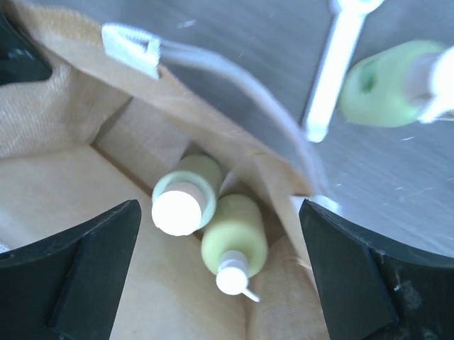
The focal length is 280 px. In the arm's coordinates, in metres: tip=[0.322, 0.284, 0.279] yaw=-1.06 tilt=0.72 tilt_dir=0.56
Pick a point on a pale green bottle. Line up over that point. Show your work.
Pale green bottle: pixel (401, 86)
Going straight down, the gripper lands at: (230, 158)
Offset right in the image ≈ 0.158 m
Offset up in the image ≈ 0.079 m
Image right, in the arm's axes = (cos(yaw), sin(yaw)) = (cos(-1.06), sin(-1.06)) = (0.489, -0.872)
Image up, in the arm's axes = (-sin(yaw), cos(yaw)) = (0.872, 0.489)
Move = offset right × image right + offset up × image up = 0.158 × (0.489, -0.872) + 0.079 × (0.872, 0.489) = (0.146, -0.099) m
New position = tip + move = (0.322, 0.284) + (0.146, -0.099) = (0.468, 0.185) m
Length of the move = √(0.146² + (-0.099)²) = 0.176 m
Lined up to begin with (within 0.02 m)? 0.176 ≥ 0.02, so no
